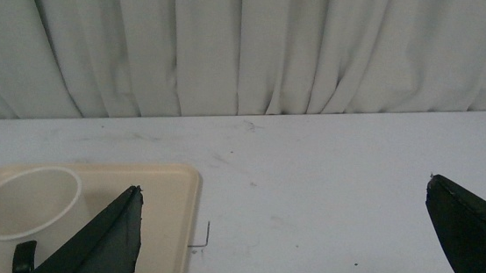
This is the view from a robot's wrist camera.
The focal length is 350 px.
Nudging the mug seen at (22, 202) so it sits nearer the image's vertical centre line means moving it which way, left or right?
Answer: right
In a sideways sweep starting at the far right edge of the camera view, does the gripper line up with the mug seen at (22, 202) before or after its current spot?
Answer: after
